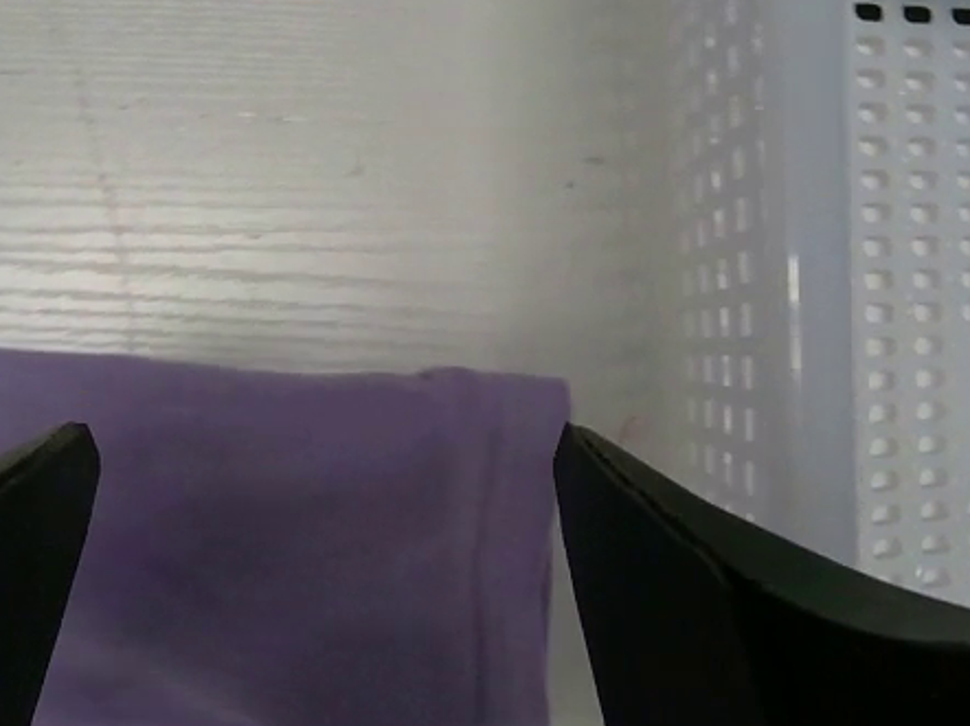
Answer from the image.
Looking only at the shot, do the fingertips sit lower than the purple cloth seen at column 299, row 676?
no

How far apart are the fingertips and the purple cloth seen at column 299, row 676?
9.4 cm

